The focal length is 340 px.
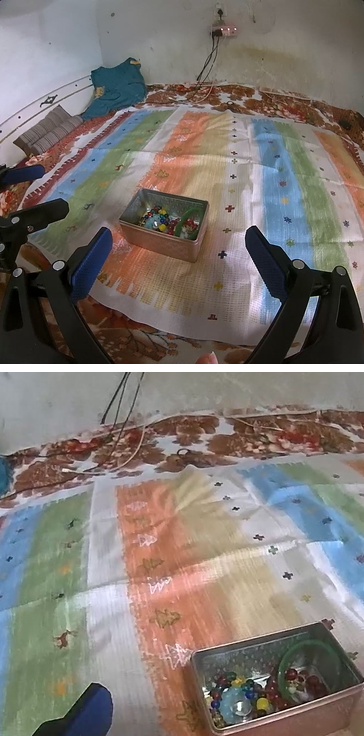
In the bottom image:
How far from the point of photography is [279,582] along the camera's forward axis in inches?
18.70

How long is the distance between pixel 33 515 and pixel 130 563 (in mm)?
355

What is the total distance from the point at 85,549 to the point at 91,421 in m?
0.695

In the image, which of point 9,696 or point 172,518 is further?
point 172,518

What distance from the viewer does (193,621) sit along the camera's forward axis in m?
0.431

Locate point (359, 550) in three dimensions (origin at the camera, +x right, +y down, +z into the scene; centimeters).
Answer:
(30.2, -1.1, 51.7)

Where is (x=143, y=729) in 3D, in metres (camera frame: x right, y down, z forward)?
(-0.045, 0.169, 0.295)

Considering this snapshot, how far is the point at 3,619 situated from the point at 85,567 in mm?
162

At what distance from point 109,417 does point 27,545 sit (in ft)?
2.158

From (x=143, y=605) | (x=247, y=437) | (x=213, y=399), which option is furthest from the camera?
(x=213, y=399)

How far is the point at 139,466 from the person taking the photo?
0.915 meters

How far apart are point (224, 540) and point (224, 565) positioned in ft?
0.259

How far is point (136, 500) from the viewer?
732 mm

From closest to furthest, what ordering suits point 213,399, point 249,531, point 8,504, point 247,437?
1. point 249,531
2. point 8,504
3. point 247,437
4. point 213,399

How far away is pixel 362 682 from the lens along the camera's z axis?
241 mm

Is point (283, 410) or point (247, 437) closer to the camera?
point (247, 437)

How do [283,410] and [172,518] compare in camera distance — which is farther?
[283,410]

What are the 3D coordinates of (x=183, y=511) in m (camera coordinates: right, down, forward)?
(0.002, -0.085, 0.678)

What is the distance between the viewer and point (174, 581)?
0.488 metres

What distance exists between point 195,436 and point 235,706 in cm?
90.4

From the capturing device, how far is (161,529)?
627mm

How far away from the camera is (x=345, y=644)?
35.5cm

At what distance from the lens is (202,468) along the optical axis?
883 millimetres
